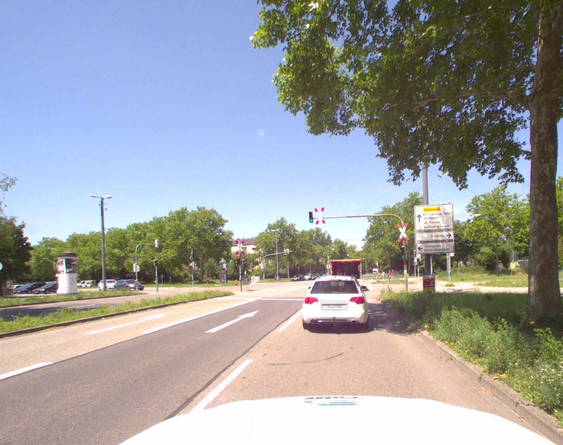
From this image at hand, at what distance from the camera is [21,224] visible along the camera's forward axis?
40.3 meters

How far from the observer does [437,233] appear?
55.5 ft

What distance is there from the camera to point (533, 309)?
6.54m

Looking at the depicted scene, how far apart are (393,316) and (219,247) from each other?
64.7 m

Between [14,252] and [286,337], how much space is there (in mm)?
44170

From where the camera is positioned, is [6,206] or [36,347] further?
[6,206]

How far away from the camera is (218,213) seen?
2962 inches

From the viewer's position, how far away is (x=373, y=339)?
7.04 m

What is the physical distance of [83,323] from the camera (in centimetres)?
1185

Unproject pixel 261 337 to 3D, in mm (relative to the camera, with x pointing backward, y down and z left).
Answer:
(-7690, 2661, 429)

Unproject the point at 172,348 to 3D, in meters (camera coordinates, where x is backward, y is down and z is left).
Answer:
(-6.94, 2.56, 2.18)

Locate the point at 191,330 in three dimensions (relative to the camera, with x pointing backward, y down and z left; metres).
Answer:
(-9.25, 2.93, 2.39)

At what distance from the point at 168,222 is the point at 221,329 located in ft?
221

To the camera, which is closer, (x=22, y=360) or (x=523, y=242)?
(x=22, y=360)

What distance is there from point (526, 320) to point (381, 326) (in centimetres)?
359

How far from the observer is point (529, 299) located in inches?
263

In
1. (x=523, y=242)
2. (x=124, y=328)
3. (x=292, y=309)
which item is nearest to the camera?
(x=124, y=328)

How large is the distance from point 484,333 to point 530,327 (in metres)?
1.79

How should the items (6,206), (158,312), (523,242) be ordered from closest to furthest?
1. (158,312)
2. (6,206)
3. (523,242)

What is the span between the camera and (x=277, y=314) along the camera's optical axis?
12.0 metres

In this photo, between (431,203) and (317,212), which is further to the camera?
(317,212)

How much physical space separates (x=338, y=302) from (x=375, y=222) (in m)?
62.7

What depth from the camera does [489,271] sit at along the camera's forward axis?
53192 mm
